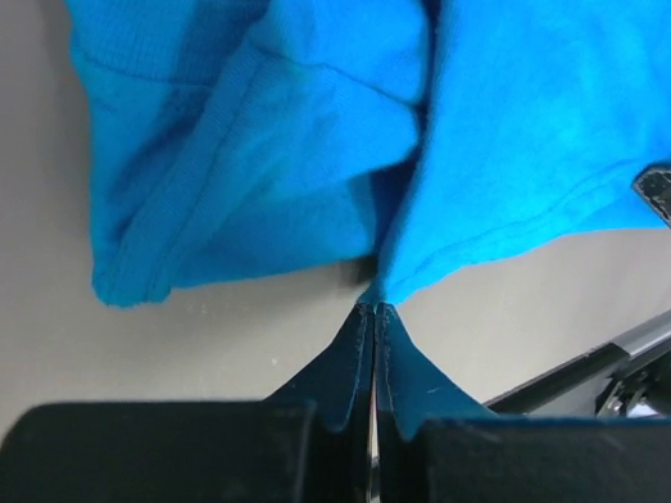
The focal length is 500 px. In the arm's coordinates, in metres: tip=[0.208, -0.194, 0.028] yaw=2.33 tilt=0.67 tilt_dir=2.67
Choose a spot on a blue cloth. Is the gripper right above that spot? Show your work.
Blue cloth: at (436, 108)
Spot straight below the gripper: (343, 285)
Error right in the picture ≈ 0.013 m
Error up in the picture ≈ 0.063 m
Picture right, in the arm's axes = (cos(yaw), sin(yaw)) = (cos(2.33), sin(2.33)) = (-0.688, 0.725)
Picture up, in the arm's axes = (-sin(yaw), cos(yaw)) = (-0.725, -0.688)
Move = error right × picture right + error up × picture up = 0.013 × (-0.688, 0.725) + 0.063 × (-0.725, -0.688) = (-0.055, -0.034) m
Goal = tip + move = (0.208, -0.194) + (-0.055, -0.034) = (0.153, -0.228) m
Length of the move = √((-0.055)² + (-0.034)²) = 0.065 m
Lined up (within 0.02 m)? 0.065 ≥ 0.02, so no
